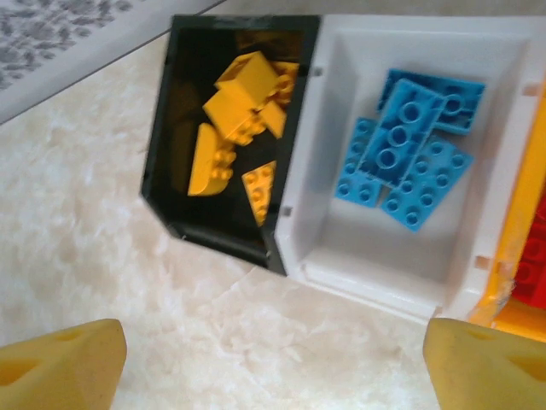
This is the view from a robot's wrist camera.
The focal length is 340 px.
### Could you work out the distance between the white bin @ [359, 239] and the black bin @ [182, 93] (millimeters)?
185 mm

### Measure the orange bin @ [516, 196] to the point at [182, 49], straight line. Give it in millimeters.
I'd say 240 mm.

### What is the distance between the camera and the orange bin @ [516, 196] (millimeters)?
Roughly 165 mm.

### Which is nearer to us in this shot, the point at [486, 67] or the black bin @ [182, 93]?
the point at [486, 67]

